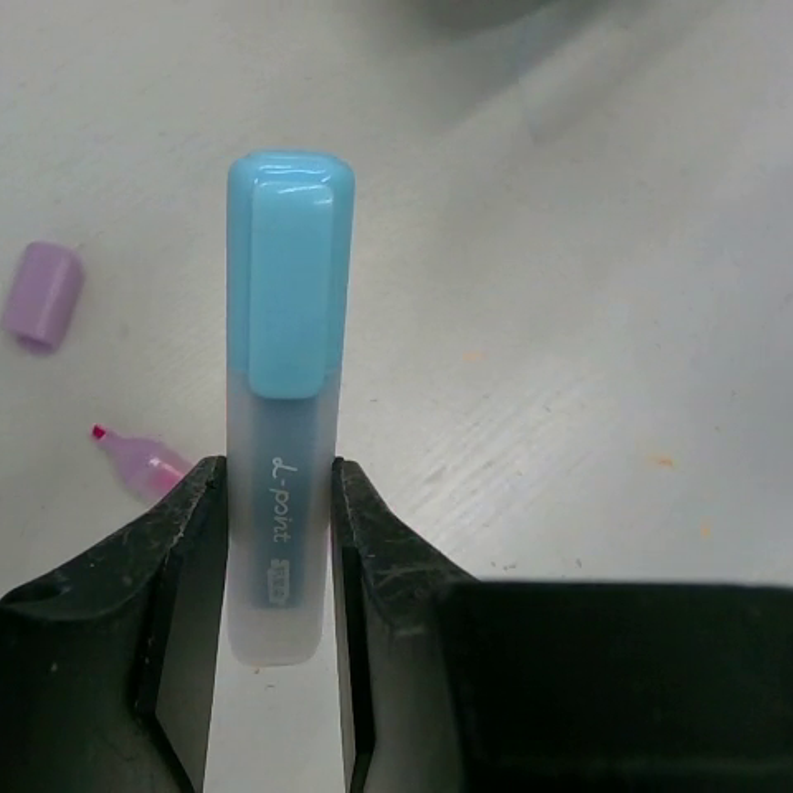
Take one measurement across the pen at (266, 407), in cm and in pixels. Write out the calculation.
Actual span ≈ 2.2 cm
Edge pixels: (227, 405), (336, 411)
Span in pixels = √((336 − 227)² + (411 − 405)²) = 109 px
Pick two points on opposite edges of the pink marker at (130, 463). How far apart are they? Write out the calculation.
Actual span ≈ 2.0 cm
Edge pixels: (121, 478), (148, 438)
Span in pixels = √((148 − 121)² + (478 − 438)²) = 48 px
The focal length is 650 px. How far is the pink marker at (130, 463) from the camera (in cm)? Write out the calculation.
Distance from the camera = focal length × actual span / span in pixels = 650 × 2.0 / 48 = 27.1 cm
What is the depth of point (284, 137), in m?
0.299
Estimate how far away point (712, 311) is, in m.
0.315
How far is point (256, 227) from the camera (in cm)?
11.4
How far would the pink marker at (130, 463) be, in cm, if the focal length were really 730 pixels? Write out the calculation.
Distance from the camera = focal length × actual span / span in pixels = 730 × 2.0 / 48 = 30.4 cm
